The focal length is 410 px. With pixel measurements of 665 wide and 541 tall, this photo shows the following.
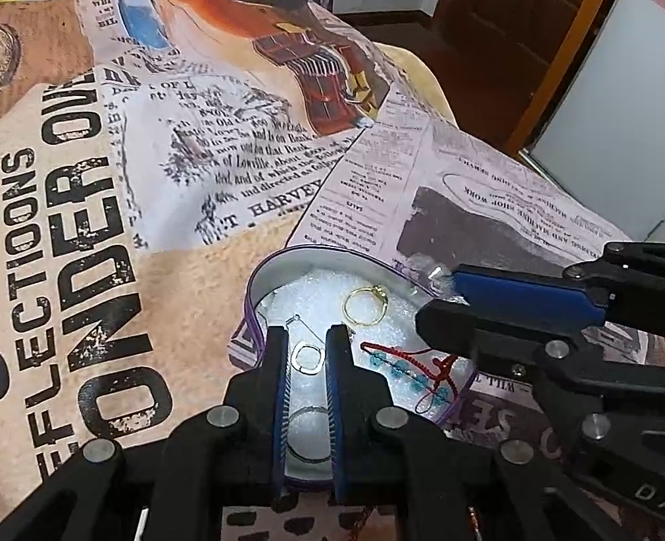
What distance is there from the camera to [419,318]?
13.0cm

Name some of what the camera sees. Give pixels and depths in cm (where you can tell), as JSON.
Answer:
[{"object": "gold ring", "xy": [366, 304]}, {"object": "tin", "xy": [264, 274], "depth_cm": 16.8}, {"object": "small silver earring", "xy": [308, 357], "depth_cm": 15.8}, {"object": "plain silver ring", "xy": [306, 416]}]

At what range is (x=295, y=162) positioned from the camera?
0.854ft

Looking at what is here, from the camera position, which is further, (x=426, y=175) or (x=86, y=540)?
(x=426, y=175)

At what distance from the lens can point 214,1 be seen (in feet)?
1.48

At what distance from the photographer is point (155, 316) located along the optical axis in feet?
0.56

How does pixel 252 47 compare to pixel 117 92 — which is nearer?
pixel 117 92

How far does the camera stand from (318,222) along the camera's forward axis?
0.22 meters

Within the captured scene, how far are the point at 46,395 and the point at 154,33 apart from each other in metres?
0.47

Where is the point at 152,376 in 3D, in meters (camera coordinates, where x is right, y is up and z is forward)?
(-0.077, -0.047, 0.159)

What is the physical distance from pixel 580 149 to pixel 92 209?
1.26 meters

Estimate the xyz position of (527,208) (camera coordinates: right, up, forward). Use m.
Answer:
(0.134, 0.040, 0.252)

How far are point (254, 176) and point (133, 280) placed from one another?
0.346ft

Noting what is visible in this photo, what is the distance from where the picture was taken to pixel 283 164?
0.846 feet

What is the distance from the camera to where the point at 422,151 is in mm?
269

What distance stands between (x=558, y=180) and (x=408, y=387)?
126.0cm

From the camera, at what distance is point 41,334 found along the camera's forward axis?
14.9cm

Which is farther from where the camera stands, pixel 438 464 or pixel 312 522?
pixel 312 522
